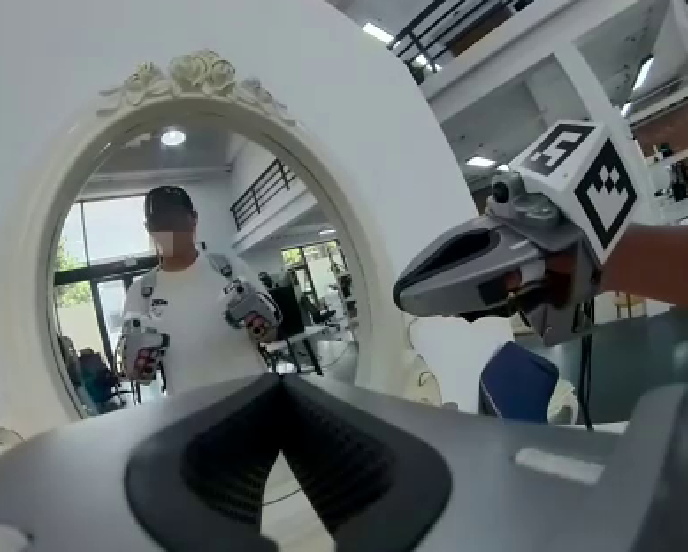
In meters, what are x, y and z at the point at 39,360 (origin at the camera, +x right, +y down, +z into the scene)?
(-0.258, 0.086, 0.137)

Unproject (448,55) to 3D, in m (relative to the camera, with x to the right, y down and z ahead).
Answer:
(1.313, -2.399, 2.456)

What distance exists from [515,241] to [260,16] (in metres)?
0.65

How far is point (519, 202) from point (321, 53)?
611 mm

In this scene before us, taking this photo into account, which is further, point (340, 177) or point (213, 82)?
point (340, 177)

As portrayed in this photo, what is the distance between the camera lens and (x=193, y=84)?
27.2cm

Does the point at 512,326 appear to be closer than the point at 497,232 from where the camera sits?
No

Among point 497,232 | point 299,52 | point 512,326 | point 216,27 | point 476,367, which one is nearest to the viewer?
point 497,232

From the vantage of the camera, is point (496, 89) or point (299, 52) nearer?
point (299, 52)

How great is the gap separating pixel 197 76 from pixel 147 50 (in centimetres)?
9.8

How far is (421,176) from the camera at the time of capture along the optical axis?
71.1 centimetres

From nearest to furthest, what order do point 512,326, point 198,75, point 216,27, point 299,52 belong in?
point 198,75 → point 216,27 → point 299,52 → point 512,326

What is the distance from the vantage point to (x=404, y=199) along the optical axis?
595mm

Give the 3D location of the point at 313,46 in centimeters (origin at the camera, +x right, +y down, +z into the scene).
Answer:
(-4.4, -55.4, 51.6)

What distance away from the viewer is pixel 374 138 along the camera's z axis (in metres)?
0.57

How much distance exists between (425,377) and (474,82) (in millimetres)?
2940

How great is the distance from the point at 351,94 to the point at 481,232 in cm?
52.5

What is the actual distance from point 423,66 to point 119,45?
3543 millimetres

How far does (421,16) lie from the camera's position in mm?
2309

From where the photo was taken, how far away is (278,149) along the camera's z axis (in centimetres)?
40.5

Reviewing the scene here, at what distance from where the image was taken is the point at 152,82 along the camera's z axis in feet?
0.76

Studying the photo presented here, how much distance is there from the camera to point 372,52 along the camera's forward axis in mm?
803

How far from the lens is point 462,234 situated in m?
0.23
